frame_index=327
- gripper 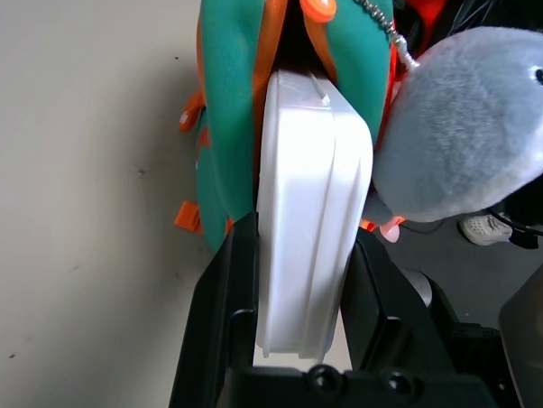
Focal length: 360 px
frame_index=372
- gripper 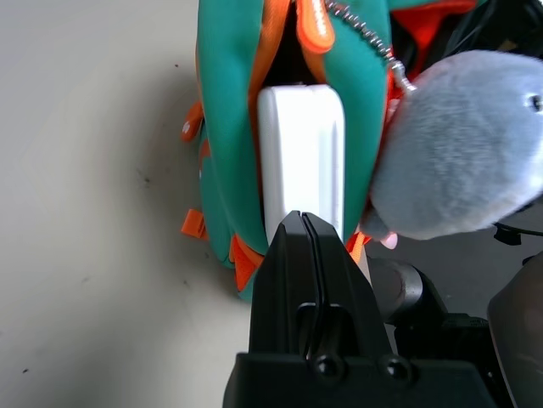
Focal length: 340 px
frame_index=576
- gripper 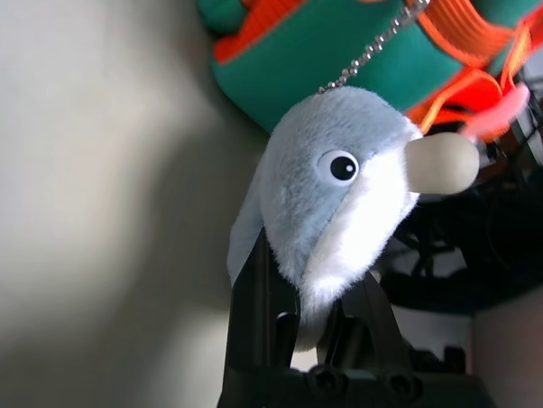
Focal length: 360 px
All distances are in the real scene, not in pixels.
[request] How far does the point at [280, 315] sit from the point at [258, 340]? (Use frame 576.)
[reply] 0.9 centimetres.
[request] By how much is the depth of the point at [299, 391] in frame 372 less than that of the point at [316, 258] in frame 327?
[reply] 5.4 centimetres.
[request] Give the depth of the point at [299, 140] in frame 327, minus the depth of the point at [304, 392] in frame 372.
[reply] 4.0 centimetres.
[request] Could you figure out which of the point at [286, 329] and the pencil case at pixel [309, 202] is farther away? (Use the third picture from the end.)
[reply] The point at [286, 329].
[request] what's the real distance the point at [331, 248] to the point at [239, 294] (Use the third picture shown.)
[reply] 2.5 centimetres.
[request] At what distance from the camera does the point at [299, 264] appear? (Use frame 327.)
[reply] 11.1 centimetres.
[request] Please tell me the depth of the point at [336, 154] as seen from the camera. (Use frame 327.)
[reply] 9.7 centimetres.
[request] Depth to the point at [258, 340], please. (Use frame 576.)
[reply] 7.4 centimetres.
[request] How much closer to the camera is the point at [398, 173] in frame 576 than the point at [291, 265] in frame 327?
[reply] 2.1 centimetres.
